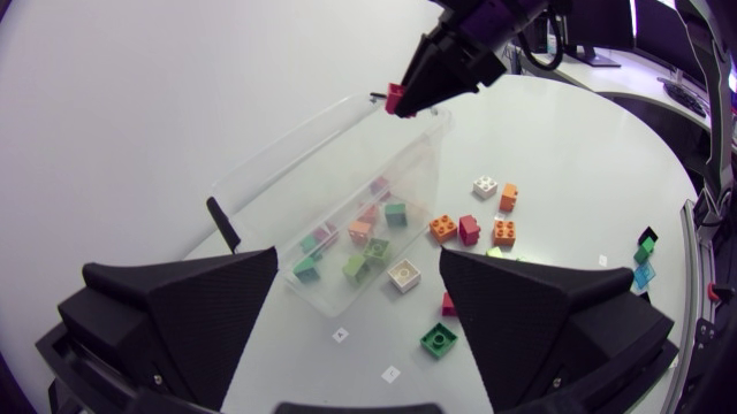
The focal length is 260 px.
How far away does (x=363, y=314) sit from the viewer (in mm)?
311

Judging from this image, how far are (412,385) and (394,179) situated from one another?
231 millimetres

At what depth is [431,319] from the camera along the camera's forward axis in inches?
11.20

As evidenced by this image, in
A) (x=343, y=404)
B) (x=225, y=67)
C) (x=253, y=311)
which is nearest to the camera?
(x=253, y=311)

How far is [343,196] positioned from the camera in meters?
0.448

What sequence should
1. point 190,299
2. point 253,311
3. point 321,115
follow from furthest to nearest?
point 321,115, point 253,311, point 190,299

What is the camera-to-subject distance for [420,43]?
0.233 metres

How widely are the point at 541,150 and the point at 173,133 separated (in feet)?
2.466

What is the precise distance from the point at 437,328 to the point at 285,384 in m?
0.202

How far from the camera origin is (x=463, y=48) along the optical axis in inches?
6.78

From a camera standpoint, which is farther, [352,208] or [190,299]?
[352,208]

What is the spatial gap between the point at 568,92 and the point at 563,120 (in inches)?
9.51

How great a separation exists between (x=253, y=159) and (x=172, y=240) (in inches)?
13.07

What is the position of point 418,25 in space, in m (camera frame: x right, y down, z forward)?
(0.221, -0.589, 0.800)

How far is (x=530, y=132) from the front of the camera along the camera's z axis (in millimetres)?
508

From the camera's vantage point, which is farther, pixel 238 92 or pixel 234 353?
pixel 238 92

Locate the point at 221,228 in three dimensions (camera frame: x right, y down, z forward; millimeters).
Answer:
(-131, 39, 225)

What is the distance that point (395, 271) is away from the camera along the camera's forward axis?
0.332 meters

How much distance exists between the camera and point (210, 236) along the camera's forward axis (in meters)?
0.506

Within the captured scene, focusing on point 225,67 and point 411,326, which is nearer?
point 411,326

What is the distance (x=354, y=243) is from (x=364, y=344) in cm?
13.7

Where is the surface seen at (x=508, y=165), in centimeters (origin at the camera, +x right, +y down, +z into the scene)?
(29.6, -4.5, 45.1)

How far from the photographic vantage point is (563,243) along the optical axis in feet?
0.967
